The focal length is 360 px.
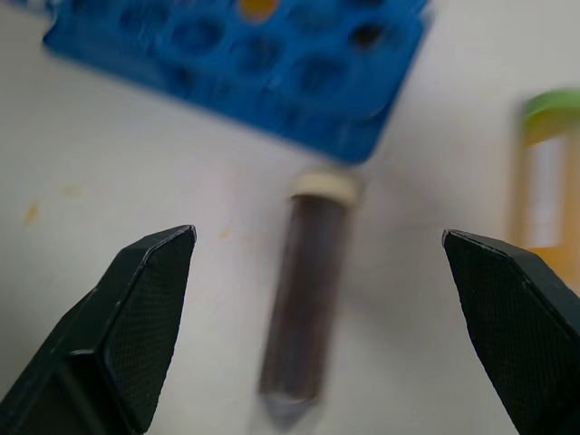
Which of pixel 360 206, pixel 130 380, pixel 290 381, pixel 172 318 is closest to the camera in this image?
pixel 130 380

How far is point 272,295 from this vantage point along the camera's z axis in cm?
18.5

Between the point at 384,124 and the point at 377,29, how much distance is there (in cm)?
5.1

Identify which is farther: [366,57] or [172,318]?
[366,57]

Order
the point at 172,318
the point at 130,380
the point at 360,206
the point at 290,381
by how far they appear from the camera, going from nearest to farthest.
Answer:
the point at 130,380 < the point at 172,318 < the point at 290,381 < the point at 360,206

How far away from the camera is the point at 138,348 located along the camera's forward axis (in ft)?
0.21

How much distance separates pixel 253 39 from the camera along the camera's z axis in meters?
0.19

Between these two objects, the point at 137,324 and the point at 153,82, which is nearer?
the point at 137,324

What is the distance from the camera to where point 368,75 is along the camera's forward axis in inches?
6.99

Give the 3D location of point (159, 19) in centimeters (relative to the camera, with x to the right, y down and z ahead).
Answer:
(-7.3, -11.3, 20.1)

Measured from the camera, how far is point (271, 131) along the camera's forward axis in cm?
21.3

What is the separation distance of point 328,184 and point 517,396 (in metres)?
0.13

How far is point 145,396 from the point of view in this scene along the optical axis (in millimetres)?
68

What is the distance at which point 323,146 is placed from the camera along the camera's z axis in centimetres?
20.6

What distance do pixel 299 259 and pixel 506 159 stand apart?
13.0 centimetres

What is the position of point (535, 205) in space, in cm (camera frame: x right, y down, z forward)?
(12.4, -0.6, 17.8)

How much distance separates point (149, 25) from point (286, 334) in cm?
18.4

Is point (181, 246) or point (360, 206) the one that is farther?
point (360, 206)

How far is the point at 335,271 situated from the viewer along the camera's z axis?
171 mm

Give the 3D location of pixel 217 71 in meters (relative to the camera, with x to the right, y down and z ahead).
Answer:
(-0.037, -0.078, 0.189)

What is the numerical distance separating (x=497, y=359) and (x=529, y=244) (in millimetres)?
123

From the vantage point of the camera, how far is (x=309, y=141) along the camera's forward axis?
207 millimetres

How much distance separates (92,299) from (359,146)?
0.17 metres
